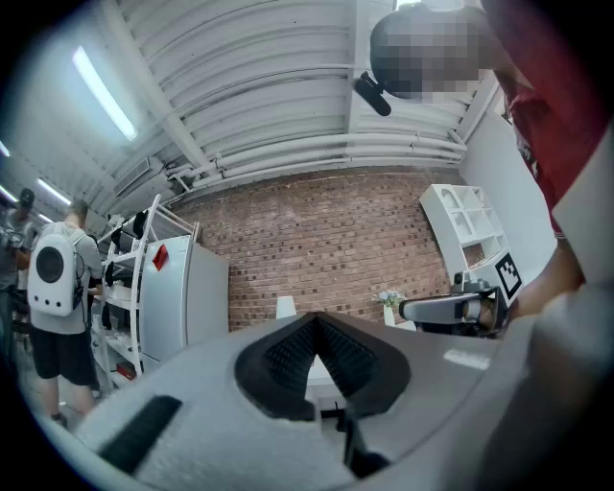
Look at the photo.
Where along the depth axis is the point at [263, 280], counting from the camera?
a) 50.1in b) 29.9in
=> a)
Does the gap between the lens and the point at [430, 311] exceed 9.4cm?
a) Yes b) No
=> a)
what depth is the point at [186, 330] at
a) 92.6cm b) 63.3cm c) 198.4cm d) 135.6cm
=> b)
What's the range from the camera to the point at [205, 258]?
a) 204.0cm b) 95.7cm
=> b)
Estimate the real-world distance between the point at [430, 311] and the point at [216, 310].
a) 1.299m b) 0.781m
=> a)
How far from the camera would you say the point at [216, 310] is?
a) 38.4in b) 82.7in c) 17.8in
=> a)
